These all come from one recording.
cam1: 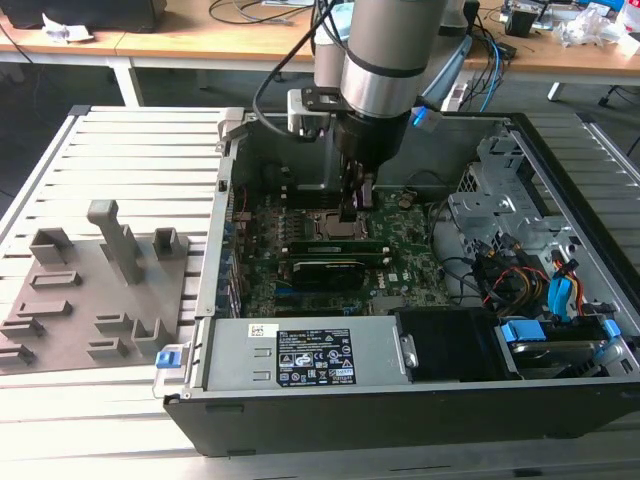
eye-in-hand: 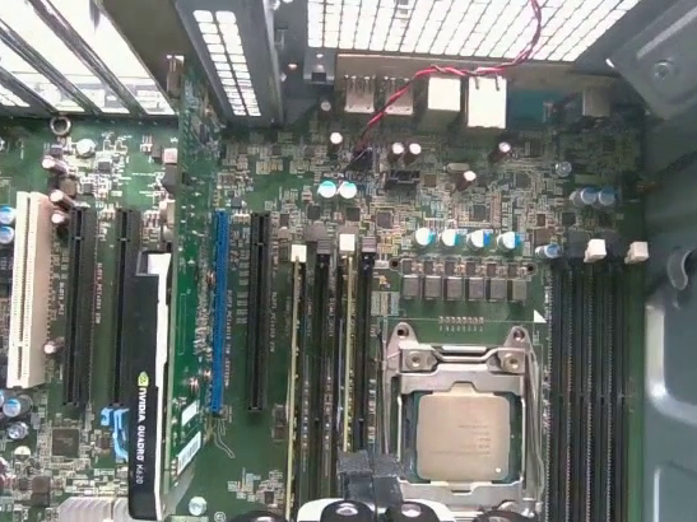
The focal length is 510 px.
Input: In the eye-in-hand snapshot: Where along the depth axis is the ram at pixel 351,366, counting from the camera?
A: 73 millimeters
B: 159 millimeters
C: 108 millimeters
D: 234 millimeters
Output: D
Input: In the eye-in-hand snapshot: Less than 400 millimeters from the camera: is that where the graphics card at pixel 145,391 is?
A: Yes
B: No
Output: A
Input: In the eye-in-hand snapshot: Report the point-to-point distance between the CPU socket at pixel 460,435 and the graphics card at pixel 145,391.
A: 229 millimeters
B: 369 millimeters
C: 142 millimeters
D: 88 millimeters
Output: C
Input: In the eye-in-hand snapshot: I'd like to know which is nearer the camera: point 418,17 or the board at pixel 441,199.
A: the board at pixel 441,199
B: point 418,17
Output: B
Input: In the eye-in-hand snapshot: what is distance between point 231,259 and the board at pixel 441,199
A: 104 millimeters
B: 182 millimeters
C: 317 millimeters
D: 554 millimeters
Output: A
